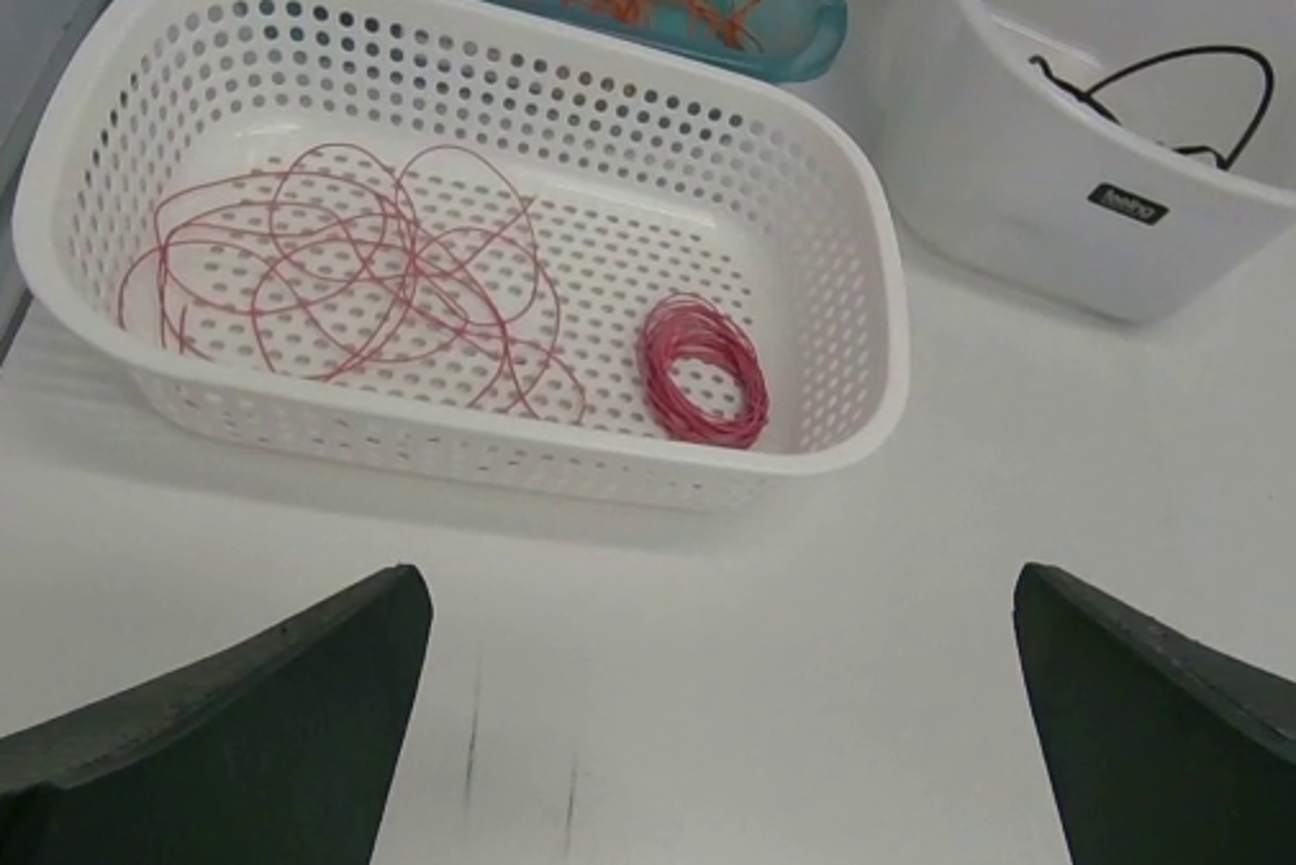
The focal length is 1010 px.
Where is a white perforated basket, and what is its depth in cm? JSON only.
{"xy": [676, 175], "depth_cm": 56.1}
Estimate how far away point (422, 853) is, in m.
0.374
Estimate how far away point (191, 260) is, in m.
0.457
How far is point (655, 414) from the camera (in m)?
0.501
